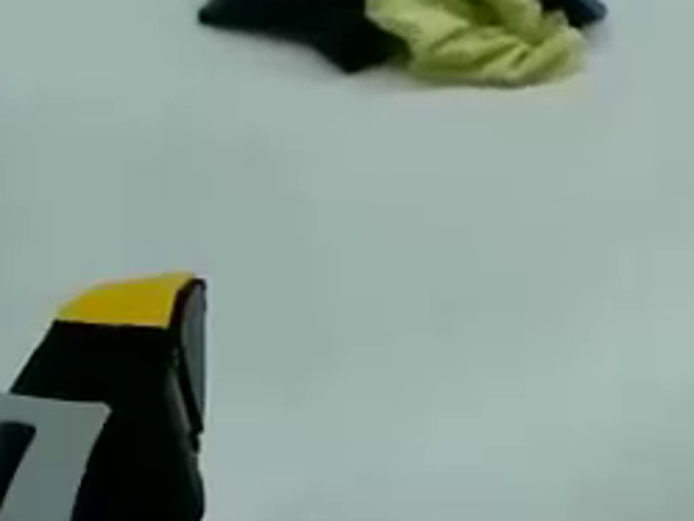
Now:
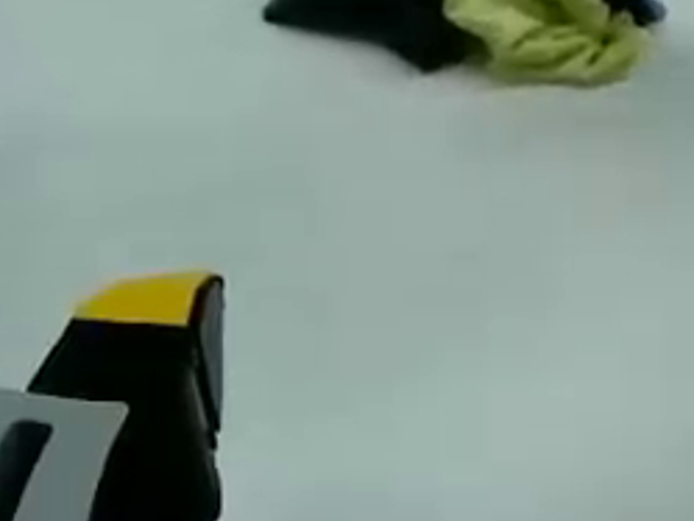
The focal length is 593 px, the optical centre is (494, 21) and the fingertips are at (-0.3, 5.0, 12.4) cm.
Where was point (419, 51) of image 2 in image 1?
[343, 52]
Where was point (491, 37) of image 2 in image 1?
[412, 38]
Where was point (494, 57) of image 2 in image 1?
[415, 58]
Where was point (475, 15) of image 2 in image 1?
[397, 15]
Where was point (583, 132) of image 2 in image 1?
[514, 133]
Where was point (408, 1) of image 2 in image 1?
[331, 2]
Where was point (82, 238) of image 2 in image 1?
[40, 239]
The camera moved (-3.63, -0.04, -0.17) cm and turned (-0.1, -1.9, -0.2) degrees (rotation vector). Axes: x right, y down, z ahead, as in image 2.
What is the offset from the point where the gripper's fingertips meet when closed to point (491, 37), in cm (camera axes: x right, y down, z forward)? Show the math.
Same point in image 1: (412, 38)
Lens distortion: small
With the camera's turn undone = (412, 38) rotated by (0.1, 1.9, 0.2) degrees = (432, 37)
Disparity in x = 432 - 491 = -59 px
Pixels from centre = 432 - 494 = -62 px
Depth = (focal length × move right - pixels from centre × move ahead) / disparity = (593 × (-3.63) - (-62) × (-0.17)) / (-59) = (-2152.59 - 10.54) / (-59) = -2163.13 / (-59) = 36.7 cm
Right of the camera = (x - centre x) × depth / focal length = (491 - 494) × 36.7 / 593 = -0.2 cm
Down from the camera = (y - centre y) × depth / focal length = (37 - 21) × 36.7 / 593 = 1.0 cm
Offset = (right, down, depth) - fingertips = (-0.2, 1.0, 36.7) - (-0.3, 5.0, 12.4) = (0.1, -4.0, 24.3) cm
If I closed now, would that point be between the fingertips? no
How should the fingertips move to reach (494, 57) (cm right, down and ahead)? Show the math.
Same point in image 1: (415, 58)
Lens distortion: small
With the camera's turn undone = (415, 58) rotated by (0.1, 1.9, 0.2) degrees = (435, 57)
Disparity in x = 435 - 494 = -59 px
Pixels from centre = 435 - 494 = -59 px
Depth = (focal length × move right - pixels from centre × move ahead) / disparity = (593 × (-3.63) - (-59) × (-0.17)) / (-59) = (-2152.59 - 10.03) / (-59) = -2162.62 / (-59) = 36.7 cm
Right of the camera = (x - centre x) × depth / focal length = (494 - 494) × 36.7 / 593 = 0.0 cm
Down from the camera = (y - centre y) × depth / focal length = (57 - 21) × 36.7 / 593 = 2.2 cm
Offset = (right, down, depth) - fingertips = (0.0, 2.2, 36.7) - (-0.3, 5.0, 12.4) = (0.3, -2.8, 24.3) cm
If I closed now, would that point be between the fingertips? no
